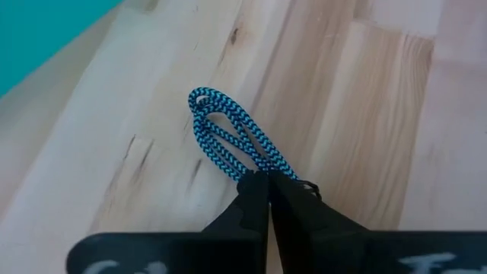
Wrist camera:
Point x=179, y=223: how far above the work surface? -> Its height is 0.0 centimetres.
